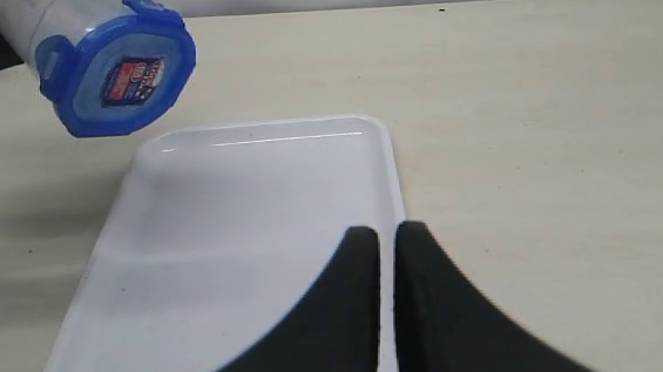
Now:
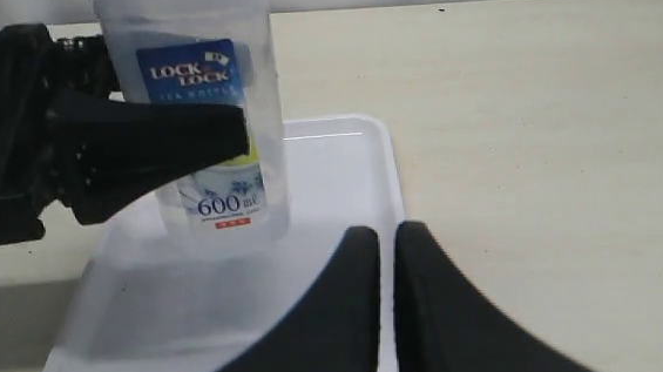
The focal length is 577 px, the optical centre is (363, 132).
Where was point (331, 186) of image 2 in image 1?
[331, 185]
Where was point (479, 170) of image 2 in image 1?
[478, 170]
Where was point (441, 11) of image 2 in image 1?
[442, 10]
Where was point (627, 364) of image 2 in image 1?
[624, 364]
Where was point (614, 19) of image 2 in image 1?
[614, 19]
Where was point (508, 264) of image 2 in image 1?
[507, 264]
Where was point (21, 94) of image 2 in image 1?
moved
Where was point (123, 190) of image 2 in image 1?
moved
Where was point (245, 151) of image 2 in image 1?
moved
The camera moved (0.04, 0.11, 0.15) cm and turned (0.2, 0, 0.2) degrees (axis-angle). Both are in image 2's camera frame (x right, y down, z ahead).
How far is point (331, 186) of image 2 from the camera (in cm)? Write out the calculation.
Same point in image 1: (331, 185)
Lens distortion: small
Without the rotation = (331, 185) rotated by (-0.2, 0, -0.2) degrees = (331, 187)
Disparity in y = 187 - 186 = 1 px, too small to triangulate
Depth by eye ≈ 41.6 cm
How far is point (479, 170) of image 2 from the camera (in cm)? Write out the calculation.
Same point in image 1: (478, 170)
Lens distortion: small
Without the rotation = (478, 170) rotated by (-0.2, 0, -0.2) degrees = (478, 172)
Disparity in y = 172 - 170 = 2 px, too small to triangulate
Depth by eye ≈ 42.3 cm
